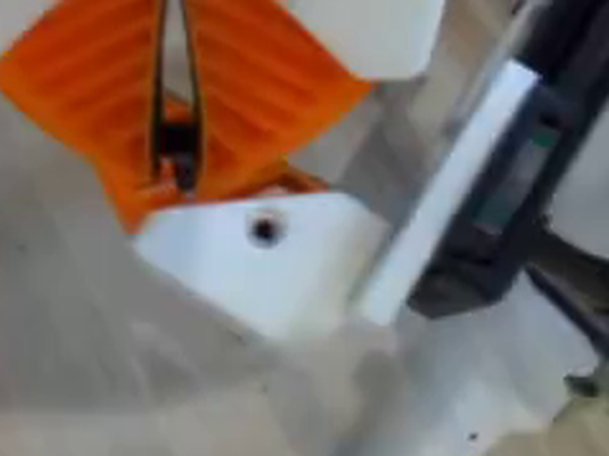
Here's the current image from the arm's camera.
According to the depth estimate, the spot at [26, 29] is sixteen centimetres from the camera.
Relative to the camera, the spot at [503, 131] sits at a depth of twenty-two centimetres.
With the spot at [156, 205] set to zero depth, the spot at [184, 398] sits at seventeen centimetres.
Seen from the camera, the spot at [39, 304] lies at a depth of thirty-nine centimetres.
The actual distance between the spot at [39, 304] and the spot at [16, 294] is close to one centimetre.
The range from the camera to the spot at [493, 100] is twenty-two centimetres.
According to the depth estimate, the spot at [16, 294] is thirty-nine centimetres from the camera.
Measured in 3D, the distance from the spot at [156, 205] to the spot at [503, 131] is eight centimetres.
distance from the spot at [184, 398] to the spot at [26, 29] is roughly twenty-six centimetres
